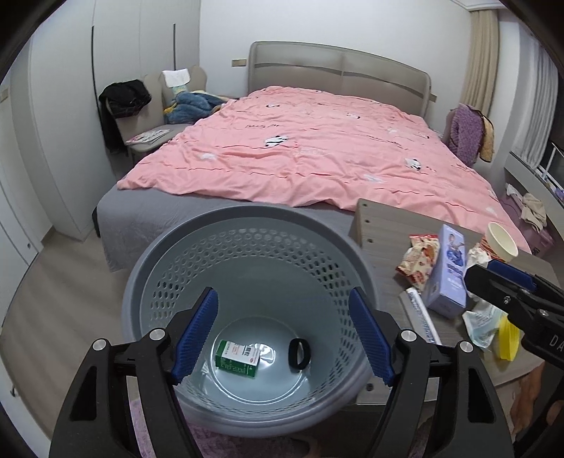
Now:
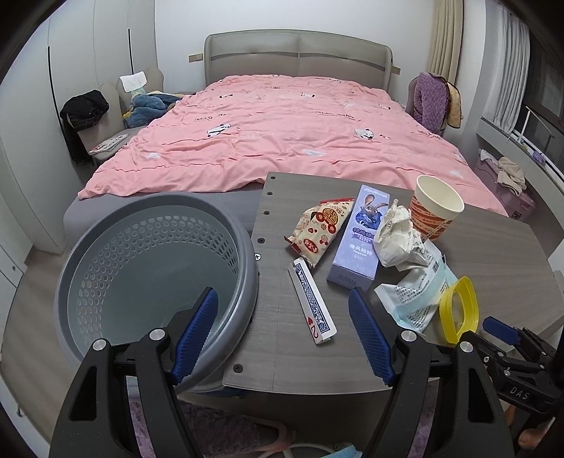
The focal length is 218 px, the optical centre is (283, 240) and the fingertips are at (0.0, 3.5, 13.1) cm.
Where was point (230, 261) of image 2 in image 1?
[330, 284]
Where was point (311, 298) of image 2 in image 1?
[423, 322]
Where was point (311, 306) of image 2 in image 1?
[424, 329]
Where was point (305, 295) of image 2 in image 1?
[418, 319]
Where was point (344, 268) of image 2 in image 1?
[447, 298]
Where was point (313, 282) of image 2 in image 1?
[425, 309]
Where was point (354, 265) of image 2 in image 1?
[453, 295]
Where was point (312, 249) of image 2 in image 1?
[421, 280]
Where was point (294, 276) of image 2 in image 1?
[407, 303]
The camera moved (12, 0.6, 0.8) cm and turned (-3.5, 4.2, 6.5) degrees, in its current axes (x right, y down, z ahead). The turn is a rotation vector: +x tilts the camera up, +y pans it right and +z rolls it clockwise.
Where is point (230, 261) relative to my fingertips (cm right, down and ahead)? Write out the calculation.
Same point in image 1: (330, 284)
Lens distortion: small
Corrected for the turn = (330, 284) rotated by (3.5, -4.2, -6.5) degrees = (317, 265)
Disparity in x = 317 - 230 = 87 px
Pixels from centre = 317 - 283 = 34 px
Depth = (focal length * move right - pixels from centre * move ahead) / disparity = (218 * 12 - 34 * 0.8) / 87 = (2616 - 27.2) / 87 = 2588.8 / 87 = 29.8 cm
Right of the camera ~ -7.5 cm
Down from the camera ~ 3.0 cm
From the fingertips = (right, down, depth) - fingertips = (-7.5, 3.0, 29.8) - (0.0, 3.5, 13.1) = (-7.5, -0.5, 16.7) cm
Between the fingers? no
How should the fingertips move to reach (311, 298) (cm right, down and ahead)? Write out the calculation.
Same point in image 1: (423, 322)
Lens distortion: too large to triangulate
Depth ~ 19.4 cm
Right of the camera ~ 2.6 cm
Down from the camera ~ 5.4 cm
From the fingertips = (right, down, depth) - fingertips = (2.6, 5.4, 19.4) - (0.0, 3.5, 13.1) = (2.6, 1.9, 6.3) cm
Between the fingers? no
